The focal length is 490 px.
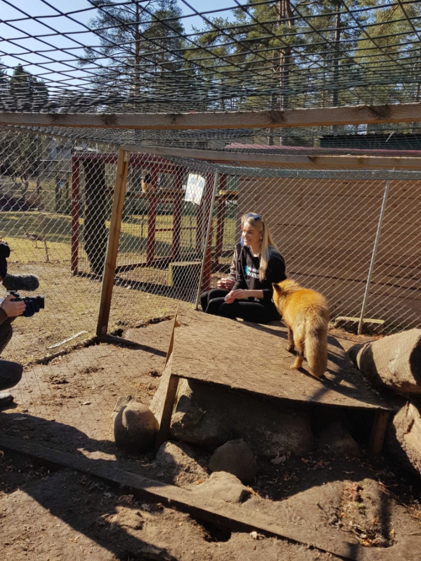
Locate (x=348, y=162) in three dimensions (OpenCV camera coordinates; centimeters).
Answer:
(133, -113, 477)

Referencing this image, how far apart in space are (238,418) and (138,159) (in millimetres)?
5528

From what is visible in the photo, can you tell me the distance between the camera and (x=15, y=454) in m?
2.95

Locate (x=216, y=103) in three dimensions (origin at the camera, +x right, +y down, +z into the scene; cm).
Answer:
(5, -147, 410)

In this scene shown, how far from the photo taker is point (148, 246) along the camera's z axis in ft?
31.9

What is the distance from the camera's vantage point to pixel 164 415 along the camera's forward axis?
320 cm

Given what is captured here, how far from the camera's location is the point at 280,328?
15.6 feet

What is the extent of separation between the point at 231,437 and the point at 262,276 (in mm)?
1818

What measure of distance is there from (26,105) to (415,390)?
3.29m

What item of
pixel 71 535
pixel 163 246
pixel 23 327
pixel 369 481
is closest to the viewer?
pixel 71 535

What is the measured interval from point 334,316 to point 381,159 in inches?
123

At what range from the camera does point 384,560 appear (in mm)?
2295

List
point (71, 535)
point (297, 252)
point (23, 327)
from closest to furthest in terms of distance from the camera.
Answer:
point (71, 535) < point (23, 327) < point (297, 252)

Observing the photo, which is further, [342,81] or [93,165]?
[93,165]

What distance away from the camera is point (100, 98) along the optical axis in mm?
3598

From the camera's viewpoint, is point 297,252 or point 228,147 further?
point 228,147

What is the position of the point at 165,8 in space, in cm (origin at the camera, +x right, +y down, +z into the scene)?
(-23, -141, 255)

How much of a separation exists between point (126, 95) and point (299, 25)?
136 cm

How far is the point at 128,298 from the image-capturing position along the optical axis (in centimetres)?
781

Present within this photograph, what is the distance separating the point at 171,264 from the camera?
866cm

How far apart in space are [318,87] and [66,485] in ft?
10.2

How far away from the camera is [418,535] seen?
2553mm

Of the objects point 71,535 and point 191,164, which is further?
point 191,164
